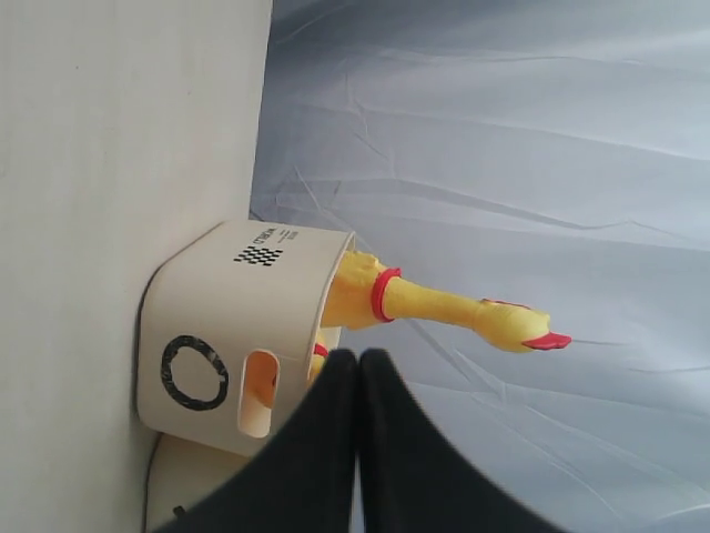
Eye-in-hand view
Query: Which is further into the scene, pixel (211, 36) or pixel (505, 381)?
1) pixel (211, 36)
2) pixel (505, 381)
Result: 2
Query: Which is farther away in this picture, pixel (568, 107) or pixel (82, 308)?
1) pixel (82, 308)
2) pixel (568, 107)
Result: 2
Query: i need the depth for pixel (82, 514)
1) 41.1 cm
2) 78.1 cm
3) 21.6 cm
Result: 1
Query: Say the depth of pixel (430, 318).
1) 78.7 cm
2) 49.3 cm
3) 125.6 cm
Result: 2
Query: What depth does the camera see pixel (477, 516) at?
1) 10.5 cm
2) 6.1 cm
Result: 2
